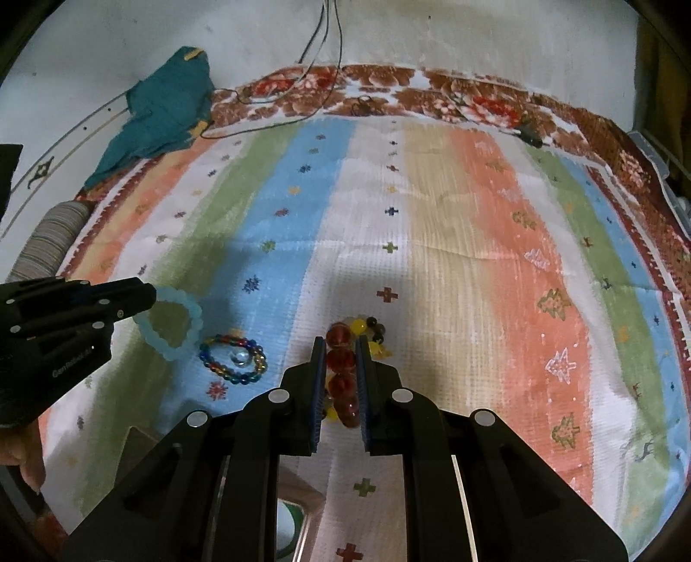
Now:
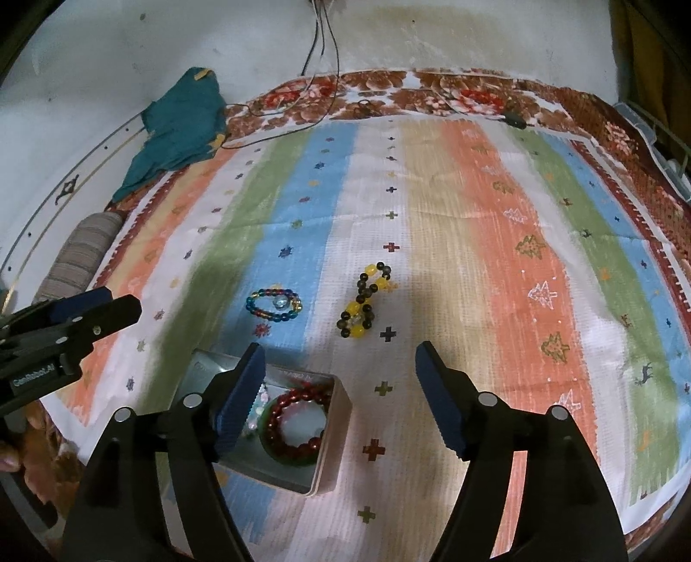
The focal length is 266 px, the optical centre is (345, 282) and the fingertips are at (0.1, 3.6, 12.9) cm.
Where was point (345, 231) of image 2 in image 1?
[328, 265]
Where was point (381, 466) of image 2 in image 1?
out of view
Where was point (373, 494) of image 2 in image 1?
out of view
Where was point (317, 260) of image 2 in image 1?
[289, 303]
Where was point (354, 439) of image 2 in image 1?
[326, 540]
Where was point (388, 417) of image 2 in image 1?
[368, 523]
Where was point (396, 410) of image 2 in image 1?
[377, 516]
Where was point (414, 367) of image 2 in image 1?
[401, 466]
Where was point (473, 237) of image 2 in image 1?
[489, 288]
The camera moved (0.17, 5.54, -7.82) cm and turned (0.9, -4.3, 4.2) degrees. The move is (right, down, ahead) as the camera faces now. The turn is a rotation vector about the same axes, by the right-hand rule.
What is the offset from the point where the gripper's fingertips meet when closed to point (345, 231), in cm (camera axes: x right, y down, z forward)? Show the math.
In image 1: (328, 265)
Lens distortion: small
Corrected for the turn = (328, 265) rotated by (-0.9, 4.3, -4.2) degrees = (347, 270)
Disparity in y = 270 - 231 = 39 px
Pixels from centre = 270 - 282 = -12 px
Depth = (focal length * move down - pixels from centre * move ahead) / disparity = (266 * 5.54 - (-12) * (-7.82)) / 39 = (1473.64 - 93.84) / 39 = 1379.8 / 39 = 35.4 cm
Right of the camera = (x - centre x) * depth / focal length = (345 - 345) * 35.4 / 266 = 0.0 cm
Down from the camera = (y - centre y) * depth / focal length = (231 - 282) * 35.4 / 266 = -6.8 cm
From the fingertips = (right, down, depth) - fingertips = (0.0, -6.8, 35.4) - (0.1, 3.6, 12.9) = (-0.1, -10.4, 22.5) cm
Between the fingers? no
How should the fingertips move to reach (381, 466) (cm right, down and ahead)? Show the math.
In image 1: out of view, so can't triangulate
Estimated depth: about 17.7 cm
Right of the camera: about 2.9 cm
Down from the camera: about 14.9 cm
From the fingertips = (right, down, depth) - fingertips = (2.9, 14.9, 17.7) - (0.1, 3.6, 12.9) = (2.8, 11.3, 4.8) cm
Between the fingers? no
